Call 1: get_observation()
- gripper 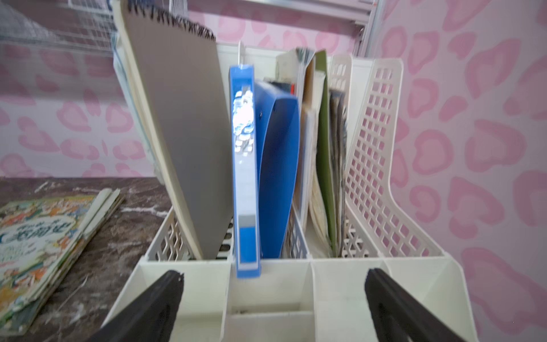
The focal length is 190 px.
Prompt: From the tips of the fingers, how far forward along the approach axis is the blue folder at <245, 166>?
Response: ~7.3 centimeters.

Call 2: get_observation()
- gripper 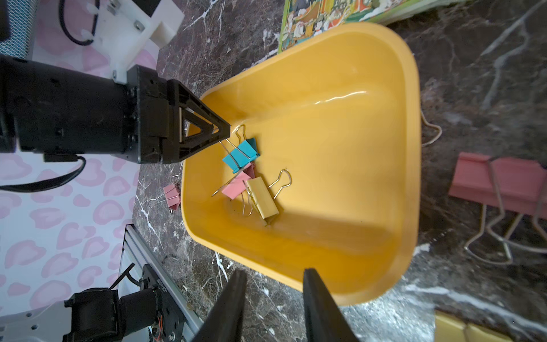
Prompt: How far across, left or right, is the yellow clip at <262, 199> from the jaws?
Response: 1.2 centimeters to the left.

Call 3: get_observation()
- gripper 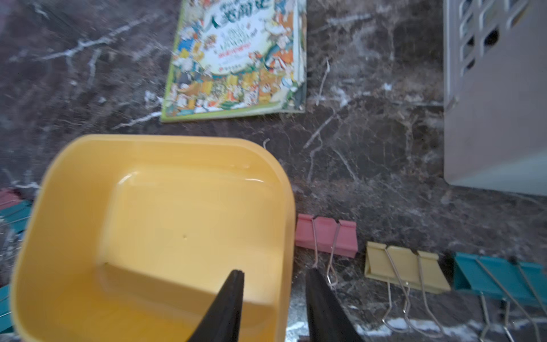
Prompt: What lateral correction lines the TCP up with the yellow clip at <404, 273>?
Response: 9.9 centimeters to the right.

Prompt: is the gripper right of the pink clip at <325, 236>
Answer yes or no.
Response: No.

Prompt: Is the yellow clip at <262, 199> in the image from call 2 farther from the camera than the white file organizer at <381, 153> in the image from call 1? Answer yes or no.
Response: No.

